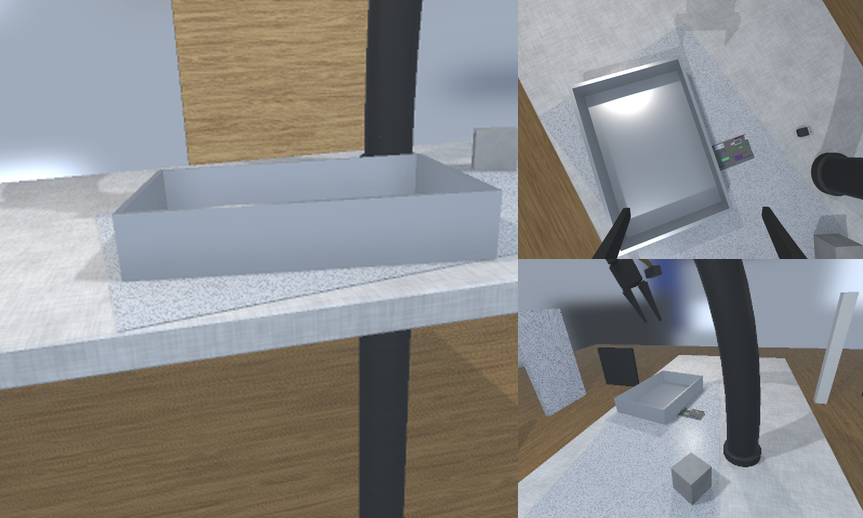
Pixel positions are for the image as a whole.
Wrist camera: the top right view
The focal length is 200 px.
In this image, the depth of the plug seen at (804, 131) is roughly 43.7 cm.
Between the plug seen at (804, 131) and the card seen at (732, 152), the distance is 16.4 cm.
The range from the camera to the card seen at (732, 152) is 42.3 cm.
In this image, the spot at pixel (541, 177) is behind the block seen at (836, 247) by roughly 75.6 cm.
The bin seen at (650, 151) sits 40.4 cm from the camera.
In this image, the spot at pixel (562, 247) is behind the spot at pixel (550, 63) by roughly 68.7 cm.
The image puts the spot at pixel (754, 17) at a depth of 46.7 cm.
